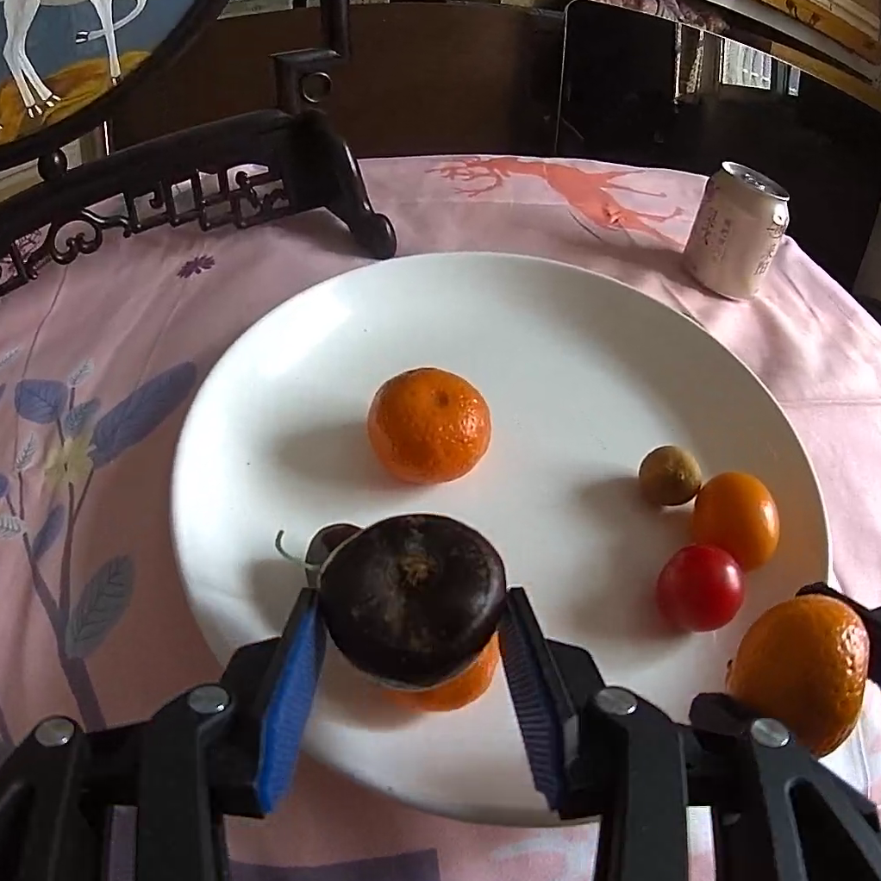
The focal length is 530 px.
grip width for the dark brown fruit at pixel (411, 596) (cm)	4
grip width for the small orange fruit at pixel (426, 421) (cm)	4
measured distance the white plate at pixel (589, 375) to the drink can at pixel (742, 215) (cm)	18
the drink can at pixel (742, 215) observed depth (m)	0.27
